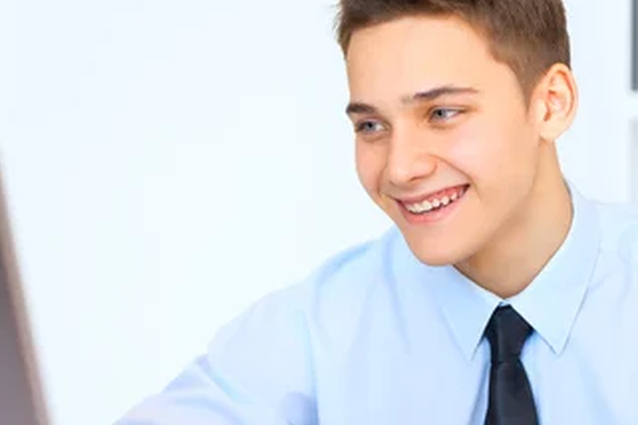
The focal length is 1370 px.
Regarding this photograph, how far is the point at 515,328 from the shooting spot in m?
1.54

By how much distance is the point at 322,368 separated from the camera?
163cm

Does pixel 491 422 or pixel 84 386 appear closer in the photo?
pixel 491 422

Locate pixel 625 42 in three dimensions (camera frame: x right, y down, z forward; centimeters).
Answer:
(58, -32, 256)

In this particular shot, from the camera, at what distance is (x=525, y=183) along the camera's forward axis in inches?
65.3

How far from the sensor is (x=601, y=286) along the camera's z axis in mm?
1606

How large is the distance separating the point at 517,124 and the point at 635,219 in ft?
0.61

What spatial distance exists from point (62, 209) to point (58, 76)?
0.99 ft

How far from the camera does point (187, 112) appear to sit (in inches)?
121

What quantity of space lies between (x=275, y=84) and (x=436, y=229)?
1.56 metres

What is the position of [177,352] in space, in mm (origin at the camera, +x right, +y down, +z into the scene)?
(-311, 309, 3043)

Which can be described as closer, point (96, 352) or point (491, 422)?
point (491, 422)

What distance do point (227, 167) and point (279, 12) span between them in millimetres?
362

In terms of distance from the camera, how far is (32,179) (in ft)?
10.3

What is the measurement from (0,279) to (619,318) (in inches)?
43.3

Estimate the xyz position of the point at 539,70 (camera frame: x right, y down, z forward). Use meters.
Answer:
(0.28, -0.18, 1.73)

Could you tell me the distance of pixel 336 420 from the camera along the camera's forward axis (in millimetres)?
1619

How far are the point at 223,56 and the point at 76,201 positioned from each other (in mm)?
462

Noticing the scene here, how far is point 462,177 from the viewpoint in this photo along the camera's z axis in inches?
63.1

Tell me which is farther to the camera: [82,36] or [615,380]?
[82,36]

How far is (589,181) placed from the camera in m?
2.87
